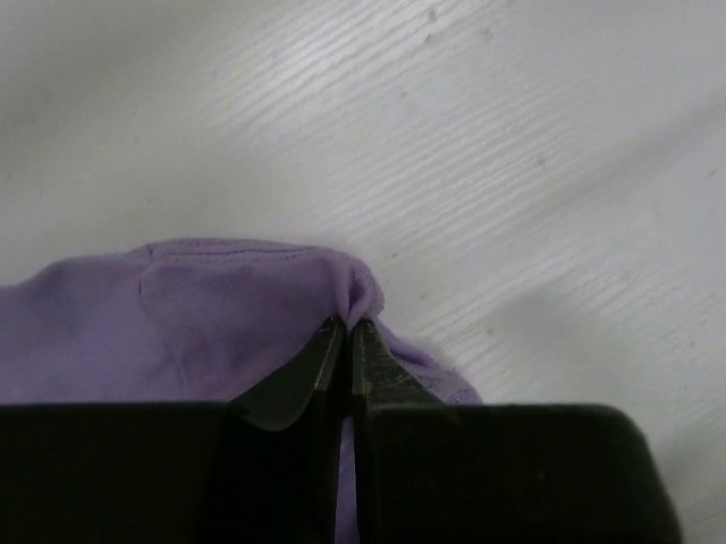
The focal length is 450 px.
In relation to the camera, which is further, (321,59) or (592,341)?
(592,341)

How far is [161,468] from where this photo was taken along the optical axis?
1.20 inches

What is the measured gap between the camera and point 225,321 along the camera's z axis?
144 millimetres

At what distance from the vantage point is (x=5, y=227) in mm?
140

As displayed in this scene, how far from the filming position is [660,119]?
152 mm

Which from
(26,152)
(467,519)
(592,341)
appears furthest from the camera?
(592,341)

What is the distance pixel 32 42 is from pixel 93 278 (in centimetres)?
7.2

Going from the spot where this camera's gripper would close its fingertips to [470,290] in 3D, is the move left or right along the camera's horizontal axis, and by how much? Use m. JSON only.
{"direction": "right", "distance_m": 0.043}

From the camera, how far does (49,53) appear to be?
0.433 feet

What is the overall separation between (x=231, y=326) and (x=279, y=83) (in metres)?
0.079

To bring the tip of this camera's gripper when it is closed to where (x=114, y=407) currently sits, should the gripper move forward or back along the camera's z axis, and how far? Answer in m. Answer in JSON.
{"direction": "back", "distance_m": 0.116}

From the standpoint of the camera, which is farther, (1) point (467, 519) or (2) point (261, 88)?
(2) point (261, 88)

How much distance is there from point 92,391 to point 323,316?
83mm

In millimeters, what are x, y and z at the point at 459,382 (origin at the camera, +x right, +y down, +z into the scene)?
(34, 38, 160)

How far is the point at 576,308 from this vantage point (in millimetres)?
163

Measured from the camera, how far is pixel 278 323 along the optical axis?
14.5 cm

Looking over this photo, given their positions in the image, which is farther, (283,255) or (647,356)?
(647,356)

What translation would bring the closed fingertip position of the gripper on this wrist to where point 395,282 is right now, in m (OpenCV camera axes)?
(0.016, -0.015, 0.005)

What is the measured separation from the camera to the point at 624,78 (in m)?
0.148

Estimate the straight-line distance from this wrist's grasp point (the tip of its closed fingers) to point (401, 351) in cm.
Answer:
2.1

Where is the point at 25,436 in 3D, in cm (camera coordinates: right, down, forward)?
(-2.5, 1.2, 3.2)

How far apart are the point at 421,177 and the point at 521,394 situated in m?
0.090

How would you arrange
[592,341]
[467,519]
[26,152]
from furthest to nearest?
[592,341], [26,152], [467,519]

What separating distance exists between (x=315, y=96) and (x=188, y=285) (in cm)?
7.2

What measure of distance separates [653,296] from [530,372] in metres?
0.054

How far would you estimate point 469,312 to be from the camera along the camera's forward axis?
15.9 centimetres

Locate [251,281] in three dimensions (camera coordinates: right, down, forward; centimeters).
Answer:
(-3.7, 0.1, 14.1)
